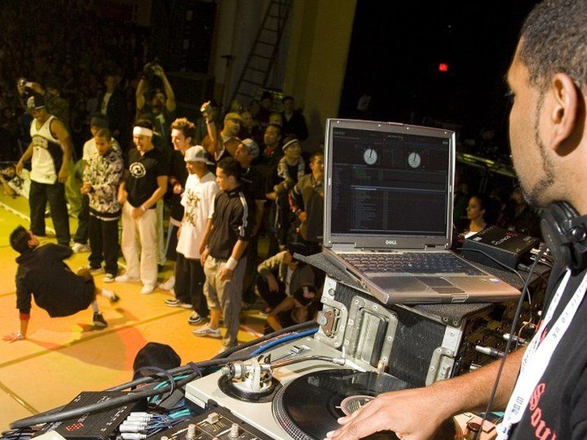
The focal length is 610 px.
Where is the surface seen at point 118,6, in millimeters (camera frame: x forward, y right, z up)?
(13004, -3709, 4520)

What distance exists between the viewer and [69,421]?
1.37 m

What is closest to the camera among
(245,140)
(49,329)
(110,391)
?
(110,391)

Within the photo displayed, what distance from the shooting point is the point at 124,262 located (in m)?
6.40

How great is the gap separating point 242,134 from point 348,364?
5.56m

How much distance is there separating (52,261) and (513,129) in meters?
4.16

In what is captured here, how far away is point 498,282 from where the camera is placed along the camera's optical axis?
1.64m

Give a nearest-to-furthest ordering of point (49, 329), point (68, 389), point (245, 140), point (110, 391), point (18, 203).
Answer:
point (110, 391), point (68, 389), point (49, 329), point (245, 140), point (18, 203)

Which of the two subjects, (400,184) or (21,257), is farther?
(21,257)

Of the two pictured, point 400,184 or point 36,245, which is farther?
point 36,245

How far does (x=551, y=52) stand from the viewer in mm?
836

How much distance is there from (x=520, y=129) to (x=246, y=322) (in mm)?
4614

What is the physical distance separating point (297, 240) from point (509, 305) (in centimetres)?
371

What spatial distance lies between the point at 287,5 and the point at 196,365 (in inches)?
431

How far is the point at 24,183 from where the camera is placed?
774 cm

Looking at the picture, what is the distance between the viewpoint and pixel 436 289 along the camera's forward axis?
1523 millimetres

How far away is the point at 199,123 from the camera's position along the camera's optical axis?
27.1 ft

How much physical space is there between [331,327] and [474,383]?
575mm

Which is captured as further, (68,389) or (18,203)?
(18,203)

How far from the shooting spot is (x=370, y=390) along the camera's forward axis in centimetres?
144

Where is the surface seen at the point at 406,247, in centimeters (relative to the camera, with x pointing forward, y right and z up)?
(189, 36, -9)

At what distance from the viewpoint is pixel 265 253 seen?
717 cm

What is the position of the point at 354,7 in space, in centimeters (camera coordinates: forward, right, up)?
(974, 98, 343)
